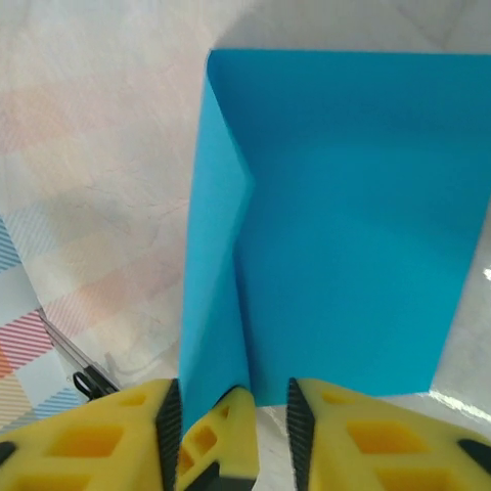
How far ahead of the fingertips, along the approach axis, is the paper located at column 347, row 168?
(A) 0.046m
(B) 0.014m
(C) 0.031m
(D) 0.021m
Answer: (A) 0.046m
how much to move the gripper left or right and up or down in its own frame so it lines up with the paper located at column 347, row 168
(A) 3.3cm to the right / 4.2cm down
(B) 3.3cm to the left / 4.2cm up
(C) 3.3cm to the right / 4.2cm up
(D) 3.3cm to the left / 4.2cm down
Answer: (C) 3.3cm to the right / 4.2cm up
